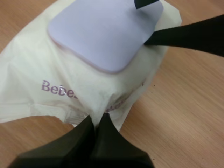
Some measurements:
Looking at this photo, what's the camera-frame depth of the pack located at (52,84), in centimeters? I'd say 10.0 cm.
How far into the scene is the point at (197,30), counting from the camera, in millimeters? 91 mm or so.
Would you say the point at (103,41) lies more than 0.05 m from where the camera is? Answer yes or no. yes
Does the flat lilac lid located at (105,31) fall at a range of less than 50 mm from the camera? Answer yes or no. no
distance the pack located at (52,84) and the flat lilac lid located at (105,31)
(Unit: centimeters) roughly 5.7 cm
